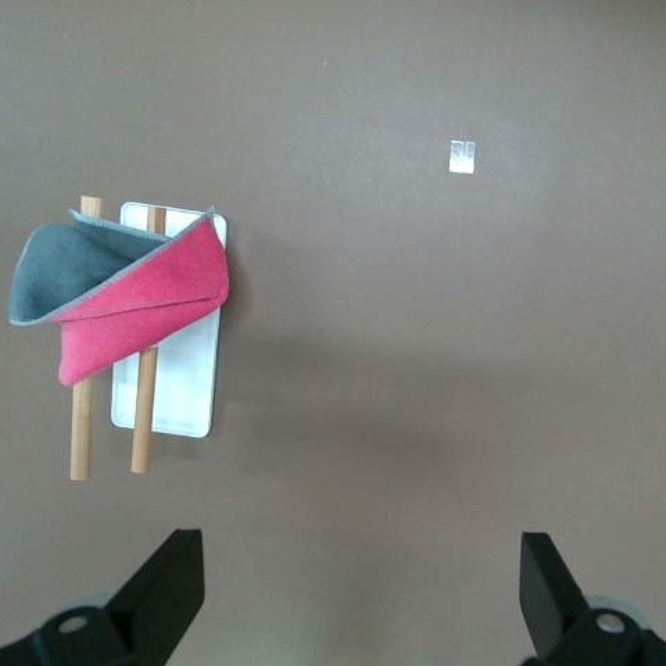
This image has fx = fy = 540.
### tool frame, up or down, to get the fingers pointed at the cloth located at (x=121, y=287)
up

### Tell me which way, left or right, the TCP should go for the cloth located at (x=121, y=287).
left

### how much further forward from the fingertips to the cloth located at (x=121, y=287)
26.9 cm

